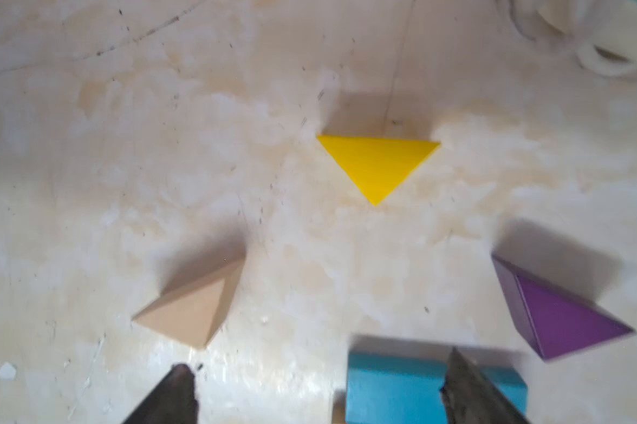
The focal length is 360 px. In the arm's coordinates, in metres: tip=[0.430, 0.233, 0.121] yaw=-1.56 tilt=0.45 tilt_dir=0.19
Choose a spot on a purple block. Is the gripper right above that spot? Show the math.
Purple block: pixel (561, 324)
Where the gripper would land: (340, 269)
Error right in the image ≈ 0.103 m
Error up in the image ≈ -0.014 m
Image right, in the arm's axes = (cos(yaw), sin(yaw)) = (cos(-1.56), sin(-1.56)) = (0.011, -1.000)
Image up, in the arm's axes = (-sin(yaw), cos(yaw)) = (1.000, 0.011)
Move = error right × image right + error up × image up = 0.103 × (0.011, -1.000) + (-0.014) × (1.000, 0.011) = (-0.013, -0.103) m
Target = tip + move = (0.430, 0.233) + (-0.013, -0.103) = (0.417, 0.130) m
Length of the move = √((-0.013)² + (-0.103)²) = 0.104 m
Lined up (within 0.02 m)? 0.104 ≥ 0.02, so no
